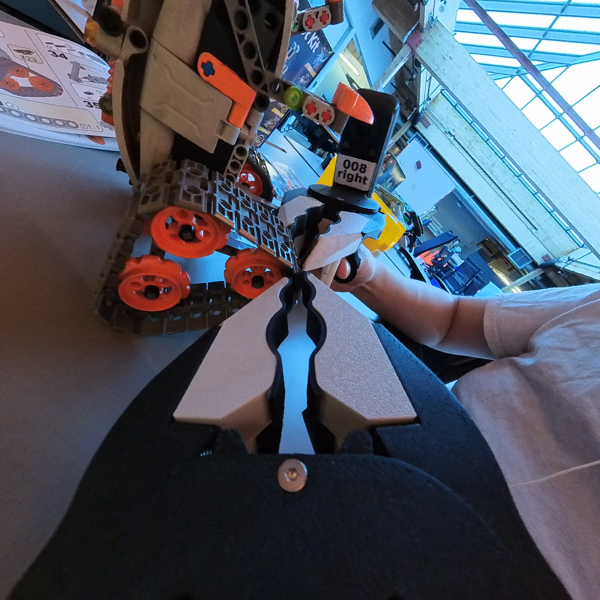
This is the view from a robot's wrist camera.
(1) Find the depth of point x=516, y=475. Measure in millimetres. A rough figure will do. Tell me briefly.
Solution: Roughly 231 mm from the viewpoint.
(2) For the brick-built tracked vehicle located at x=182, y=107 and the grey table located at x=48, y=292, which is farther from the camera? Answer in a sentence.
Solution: The grey table is farther.
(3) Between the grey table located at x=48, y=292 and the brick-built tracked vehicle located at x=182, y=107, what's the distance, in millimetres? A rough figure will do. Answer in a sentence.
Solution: It's about 114 mm.
